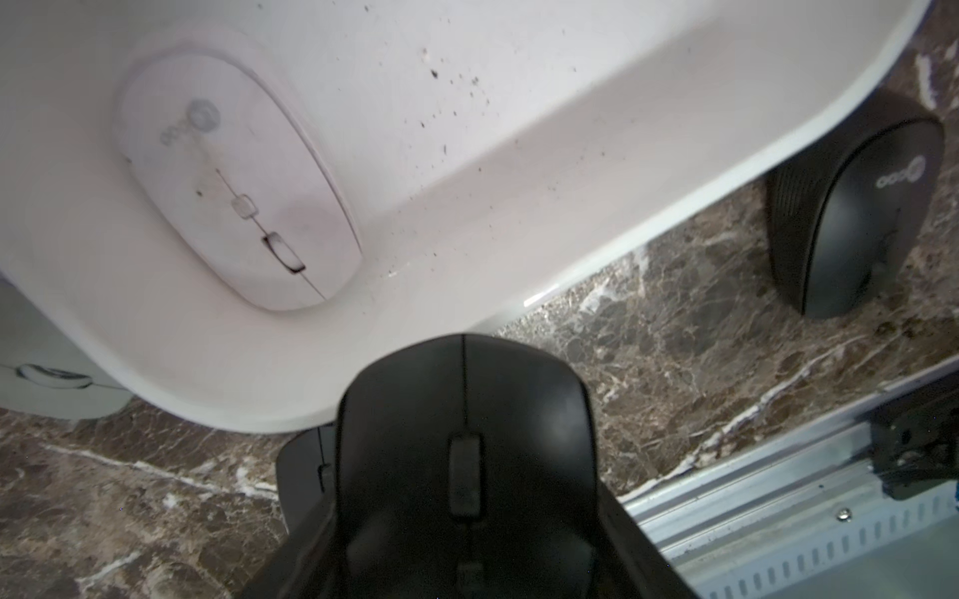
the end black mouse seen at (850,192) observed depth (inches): 5.5
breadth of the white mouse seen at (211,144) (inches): 2.0
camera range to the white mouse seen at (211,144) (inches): 4.2
